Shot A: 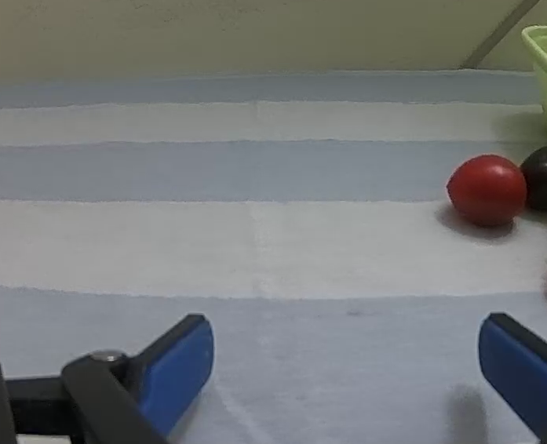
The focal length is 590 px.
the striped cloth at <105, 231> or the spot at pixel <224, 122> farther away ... The spot at pixel <224, 122>
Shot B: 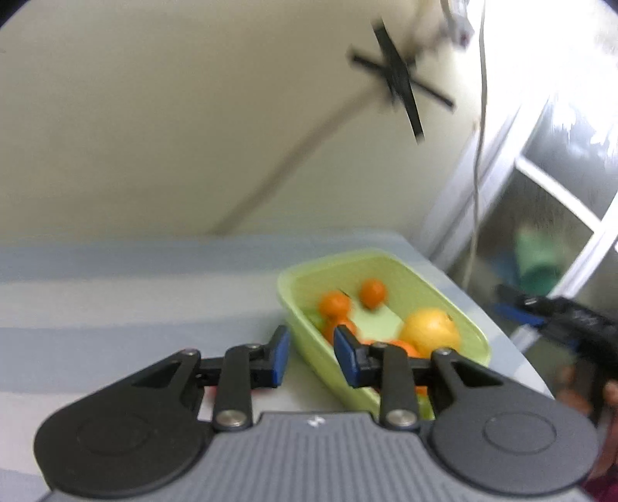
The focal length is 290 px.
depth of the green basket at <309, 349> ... 23 centimeters
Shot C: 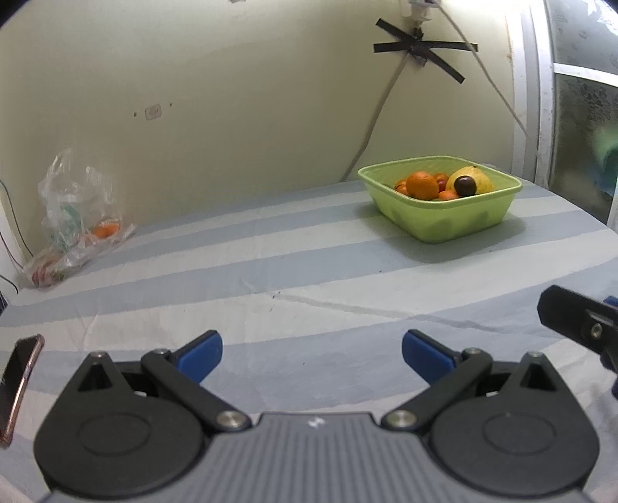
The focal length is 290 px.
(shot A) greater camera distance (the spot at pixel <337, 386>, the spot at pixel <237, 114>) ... The spot at pixel <237, 114>
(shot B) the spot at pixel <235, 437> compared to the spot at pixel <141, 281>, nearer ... The spot at pixel <235, 437>
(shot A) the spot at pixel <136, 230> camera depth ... 25 centimeters
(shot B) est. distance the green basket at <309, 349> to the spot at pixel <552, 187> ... 51 centimeters
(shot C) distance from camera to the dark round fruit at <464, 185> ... 28 centimeters
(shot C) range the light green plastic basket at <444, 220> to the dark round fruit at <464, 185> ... 5 centimeters
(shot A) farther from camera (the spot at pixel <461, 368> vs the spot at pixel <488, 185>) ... The spot at pixel <488, 185>
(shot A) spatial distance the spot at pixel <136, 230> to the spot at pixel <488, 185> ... 15 centimeters
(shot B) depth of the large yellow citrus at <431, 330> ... 25 centimeters
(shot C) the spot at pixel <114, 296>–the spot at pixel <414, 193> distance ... 40 centimeters
